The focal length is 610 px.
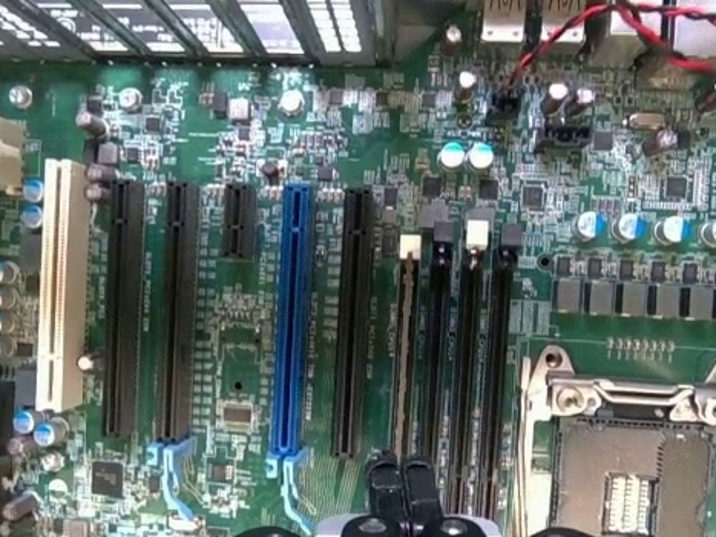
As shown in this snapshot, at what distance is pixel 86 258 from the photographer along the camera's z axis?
0.700 ft

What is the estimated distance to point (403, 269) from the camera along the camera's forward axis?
18.9 centimetres

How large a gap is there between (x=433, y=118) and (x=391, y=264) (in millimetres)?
51

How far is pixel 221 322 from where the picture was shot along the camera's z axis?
212 mm

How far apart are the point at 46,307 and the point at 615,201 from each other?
19.4cm

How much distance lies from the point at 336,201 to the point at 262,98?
44 mm

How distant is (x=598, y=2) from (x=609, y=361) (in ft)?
0.371

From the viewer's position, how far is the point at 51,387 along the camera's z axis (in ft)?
0.659

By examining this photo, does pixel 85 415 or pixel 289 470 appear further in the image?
pixel 85 415

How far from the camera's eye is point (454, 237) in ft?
0.669

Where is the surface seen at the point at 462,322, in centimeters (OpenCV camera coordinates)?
(3.4, 1.8, 19.9)

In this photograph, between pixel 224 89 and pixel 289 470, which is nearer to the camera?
pixel 289 470

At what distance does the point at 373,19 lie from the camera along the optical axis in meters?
0.175

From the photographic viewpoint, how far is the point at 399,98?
0.686ft

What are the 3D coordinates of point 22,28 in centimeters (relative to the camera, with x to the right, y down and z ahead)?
(-10.6, -7.6, 19.2)

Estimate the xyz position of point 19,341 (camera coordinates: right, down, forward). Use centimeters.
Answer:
(-12.4, 2.7, 21.6)

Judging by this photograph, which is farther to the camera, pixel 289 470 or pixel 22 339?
pixel 22 339

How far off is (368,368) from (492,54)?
11.2cm

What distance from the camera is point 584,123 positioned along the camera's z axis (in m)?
0.198

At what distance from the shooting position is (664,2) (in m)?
0.177

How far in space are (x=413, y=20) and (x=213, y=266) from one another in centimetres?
10.8
